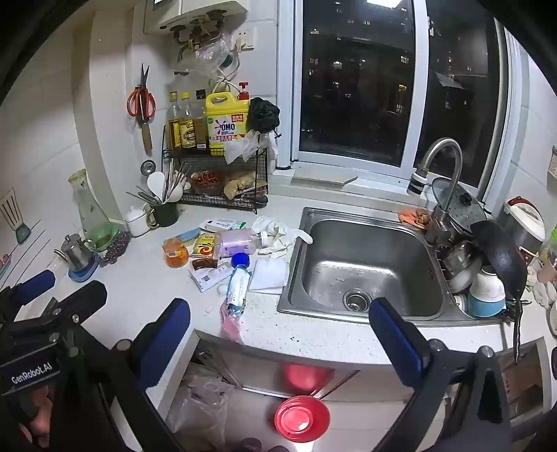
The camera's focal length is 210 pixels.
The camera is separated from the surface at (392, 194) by 66.7cm.
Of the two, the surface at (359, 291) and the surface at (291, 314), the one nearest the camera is the surface at (291, 314).
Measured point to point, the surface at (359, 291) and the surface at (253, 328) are 43.3cm apart.
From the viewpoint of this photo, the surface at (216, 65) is 44.1cm away.
